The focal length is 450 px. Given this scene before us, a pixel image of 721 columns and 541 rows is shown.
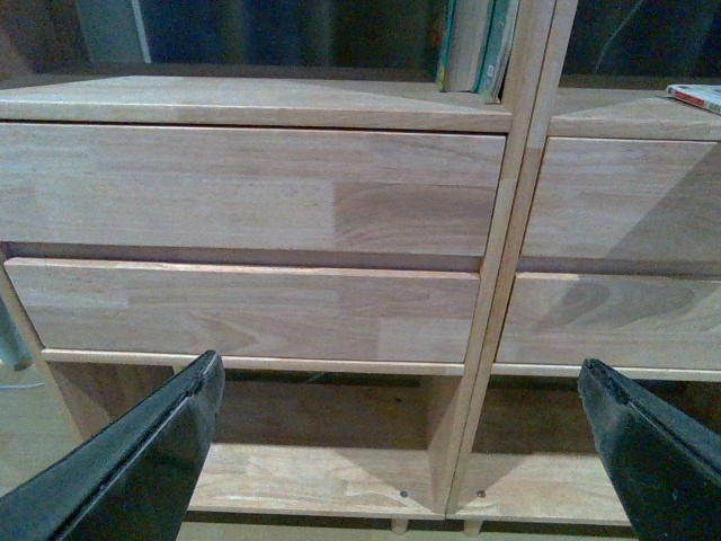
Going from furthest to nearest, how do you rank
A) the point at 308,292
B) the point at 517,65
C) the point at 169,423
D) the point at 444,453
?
the point at 444,453, the point at 308,292, the point at 517,65, the point at 169,423

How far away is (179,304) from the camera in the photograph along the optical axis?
0.531 meters

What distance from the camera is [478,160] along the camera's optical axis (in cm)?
42.8

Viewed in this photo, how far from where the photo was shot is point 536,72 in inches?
15.31

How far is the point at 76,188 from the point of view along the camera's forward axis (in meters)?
0.457

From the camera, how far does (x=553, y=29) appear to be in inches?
14.64

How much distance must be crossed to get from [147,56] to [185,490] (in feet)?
2.726

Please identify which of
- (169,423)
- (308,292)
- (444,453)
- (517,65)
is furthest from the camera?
(444,453)

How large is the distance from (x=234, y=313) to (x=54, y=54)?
438 millimetres

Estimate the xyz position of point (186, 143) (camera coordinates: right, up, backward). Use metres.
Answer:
(-0.166, 0.127, -0.427)

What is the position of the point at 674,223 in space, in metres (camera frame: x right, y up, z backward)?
(0.322, 0.055, -0.457)

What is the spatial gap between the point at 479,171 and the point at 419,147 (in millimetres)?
64

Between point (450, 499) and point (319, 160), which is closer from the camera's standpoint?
point (319, 160)

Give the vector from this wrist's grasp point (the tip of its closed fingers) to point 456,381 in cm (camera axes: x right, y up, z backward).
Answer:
(12.2, -12.0, -50.8)

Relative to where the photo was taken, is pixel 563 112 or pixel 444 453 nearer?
pixel 563 112

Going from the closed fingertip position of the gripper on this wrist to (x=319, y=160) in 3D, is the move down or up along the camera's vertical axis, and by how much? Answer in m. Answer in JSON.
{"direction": "up", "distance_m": 0.133}

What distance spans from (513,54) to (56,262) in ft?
1.750

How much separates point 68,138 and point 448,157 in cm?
36.6

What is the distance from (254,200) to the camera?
0.456 m

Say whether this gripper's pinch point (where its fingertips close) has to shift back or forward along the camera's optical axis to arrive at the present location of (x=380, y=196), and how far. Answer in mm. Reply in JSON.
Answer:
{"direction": "forward", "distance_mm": 349}

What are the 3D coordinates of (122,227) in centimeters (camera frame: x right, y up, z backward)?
(-25.5, 5.4, -48.0)

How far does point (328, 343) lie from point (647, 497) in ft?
1.591

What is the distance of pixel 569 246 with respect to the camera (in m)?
0.476

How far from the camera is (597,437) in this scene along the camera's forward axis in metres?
0.095

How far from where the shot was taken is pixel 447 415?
0.670 meters

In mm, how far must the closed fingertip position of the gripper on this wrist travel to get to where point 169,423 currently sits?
49

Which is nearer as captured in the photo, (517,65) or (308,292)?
(517,65)
